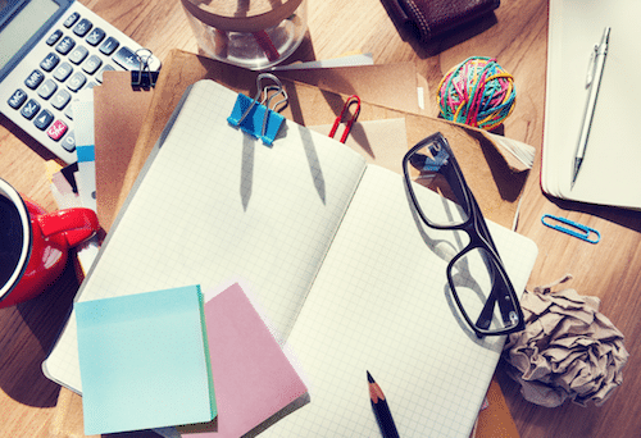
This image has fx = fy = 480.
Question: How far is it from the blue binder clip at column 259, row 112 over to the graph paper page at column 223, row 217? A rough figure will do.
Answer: That's roughly 7 cm.

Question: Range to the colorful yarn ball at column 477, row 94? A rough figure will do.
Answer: Close to 34 cm.

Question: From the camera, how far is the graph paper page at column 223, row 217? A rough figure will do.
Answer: Depth: 31 cm.

